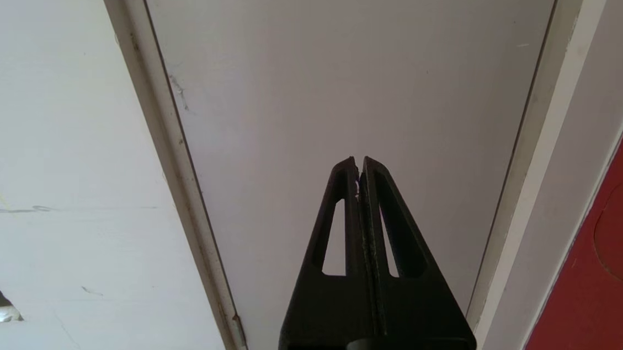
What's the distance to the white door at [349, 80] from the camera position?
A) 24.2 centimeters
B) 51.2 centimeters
B

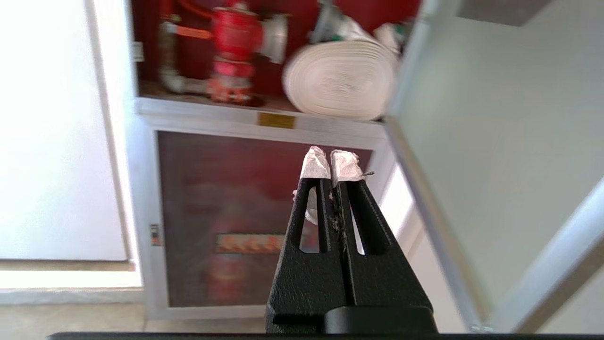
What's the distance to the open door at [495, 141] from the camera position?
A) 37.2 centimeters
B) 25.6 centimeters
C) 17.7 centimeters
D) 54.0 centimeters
A

